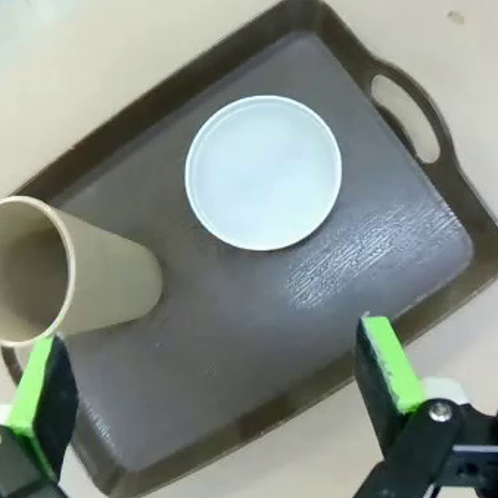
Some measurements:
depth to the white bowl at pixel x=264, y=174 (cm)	42.1
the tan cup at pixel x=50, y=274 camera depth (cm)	37.9
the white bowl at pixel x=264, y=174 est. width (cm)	11.3
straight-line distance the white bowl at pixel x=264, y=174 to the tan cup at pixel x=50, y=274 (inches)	7.2
